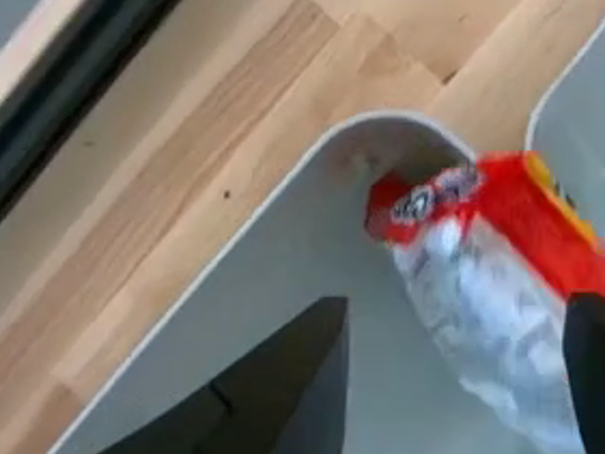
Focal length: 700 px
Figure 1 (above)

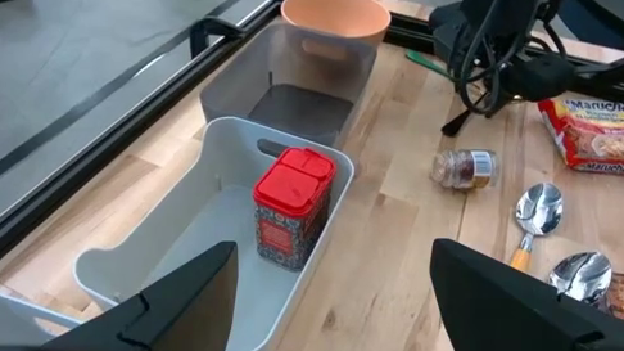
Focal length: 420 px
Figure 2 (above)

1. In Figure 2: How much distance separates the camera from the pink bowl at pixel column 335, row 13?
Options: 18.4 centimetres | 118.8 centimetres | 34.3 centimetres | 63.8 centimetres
63.8 centimetres
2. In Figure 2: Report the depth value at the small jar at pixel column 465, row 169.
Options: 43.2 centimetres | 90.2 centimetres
43.2 centimetres
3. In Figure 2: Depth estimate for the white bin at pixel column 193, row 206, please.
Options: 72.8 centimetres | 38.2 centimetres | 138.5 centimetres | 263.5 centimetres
38.2 centimetres
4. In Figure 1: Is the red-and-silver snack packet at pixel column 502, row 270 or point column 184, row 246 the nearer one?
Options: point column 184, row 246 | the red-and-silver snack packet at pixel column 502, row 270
the red-and-silver snack packet at pixel column 502, row 270
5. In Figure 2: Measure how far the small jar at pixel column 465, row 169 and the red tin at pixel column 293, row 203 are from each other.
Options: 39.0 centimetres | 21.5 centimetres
21.5 centimetres
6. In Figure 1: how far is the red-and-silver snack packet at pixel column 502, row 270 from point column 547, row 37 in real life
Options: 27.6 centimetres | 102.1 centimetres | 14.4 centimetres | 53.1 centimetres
14.4 centimetres
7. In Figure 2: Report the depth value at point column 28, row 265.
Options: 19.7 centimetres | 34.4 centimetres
34.4 centimetres
